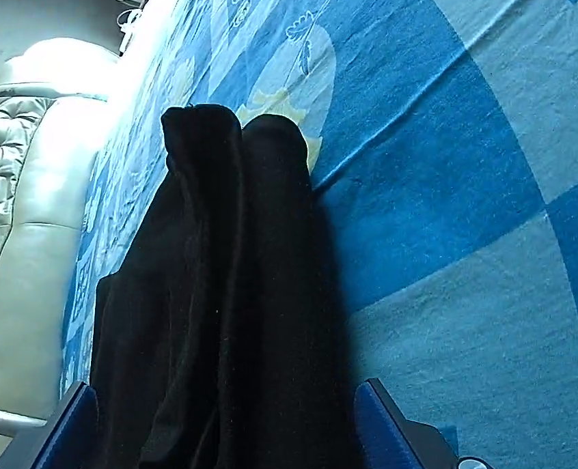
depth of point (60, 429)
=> Point (60, 429) has a depth from the camera of 7.9cm.
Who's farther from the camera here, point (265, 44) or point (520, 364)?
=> Given point (265, 44) and point (520, 364), the farther one from the lens is point (265, 44).
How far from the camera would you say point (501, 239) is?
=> The scene depth at point (501, 239) is 10.1cm.
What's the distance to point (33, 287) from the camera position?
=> The depth of point (33, 287) is 105.4cm.
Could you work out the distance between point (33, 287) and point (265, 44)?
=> As the crow flies, point (33, 287) to point (265, 44) is 109.8cm.
